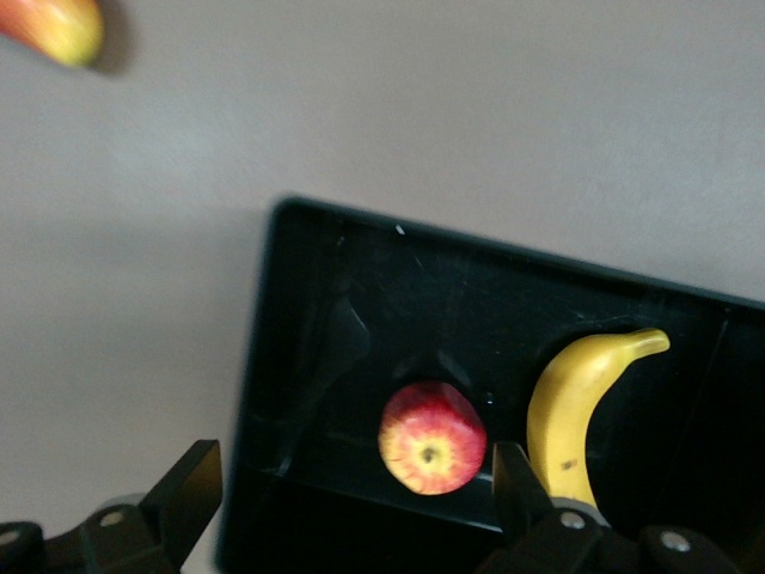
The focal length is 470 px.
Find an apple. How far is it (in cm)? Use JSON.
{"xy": [433, 437], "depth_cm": 29.4}
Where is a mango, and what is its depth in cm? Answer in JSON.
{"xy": [48, 24], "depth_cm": 29.0}
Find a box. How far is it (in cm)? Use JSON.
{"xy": [281, 359], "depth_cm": 31.3}
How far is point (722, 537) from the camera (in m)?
0.309
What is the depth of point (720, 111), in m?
0.307
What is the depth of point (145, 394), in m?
0.379
